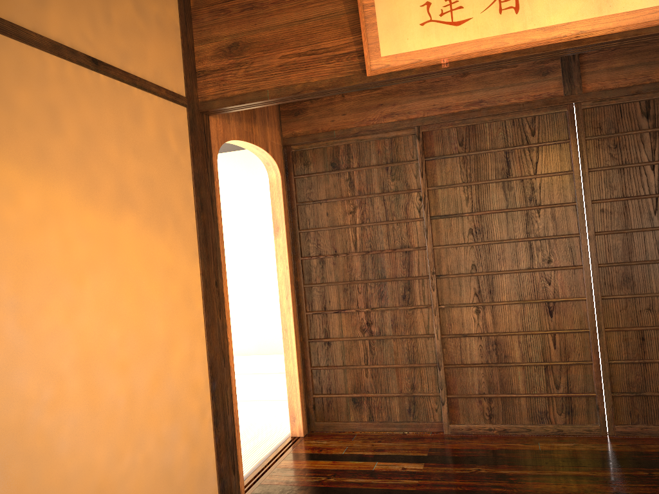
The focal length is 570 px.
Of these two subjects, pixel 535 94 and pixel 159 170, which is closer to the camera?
pixel 159 170

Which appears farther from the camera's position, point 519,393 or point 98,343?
point 519,393

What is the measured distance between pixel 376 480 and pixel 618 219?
206 centimetres

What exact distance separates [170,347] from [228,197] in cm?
498

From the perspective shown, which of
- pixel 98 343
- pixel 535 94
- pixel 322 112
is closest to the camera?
pixel 98 343

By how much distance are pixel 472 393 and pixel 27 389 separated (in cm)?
270

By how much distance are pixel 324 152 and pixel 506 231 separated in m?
1.32

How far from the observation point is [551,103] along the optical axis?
3475mm

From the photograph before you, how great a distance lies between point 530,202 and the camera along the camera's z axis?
3535mm

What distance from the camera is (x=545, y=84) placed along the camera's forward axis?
3495 millimetres

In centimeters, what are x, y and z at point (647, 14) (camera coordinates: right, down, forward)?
(127, -86, 228)

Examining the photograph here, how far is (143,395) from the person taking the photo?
224cm

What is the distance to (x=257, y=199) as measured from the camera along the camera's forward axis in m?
7.19

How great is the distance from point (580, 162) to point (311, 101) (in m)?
1.78

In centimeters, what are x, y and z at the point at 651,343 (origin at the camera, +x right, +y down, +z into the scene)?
(189, 66, 334)

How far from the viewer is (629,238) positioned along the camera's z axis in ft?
11.1

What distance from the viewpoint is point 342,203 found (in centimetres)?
393

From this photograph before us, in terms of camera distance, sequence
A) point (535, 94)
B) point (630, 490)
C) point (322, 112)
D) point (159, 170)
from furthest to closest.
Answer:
point (322, 112)
point (535, 94)
point (630, 490)
point (159, 170)

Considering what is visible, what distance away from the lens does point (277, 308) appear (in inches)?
280

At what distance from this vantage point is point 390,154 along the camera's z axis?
3834 millimetres

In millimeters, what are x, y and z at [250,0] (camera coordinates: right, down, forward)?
(-390, -1130, 2800)

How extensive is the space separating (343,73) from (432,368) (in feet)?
6.77
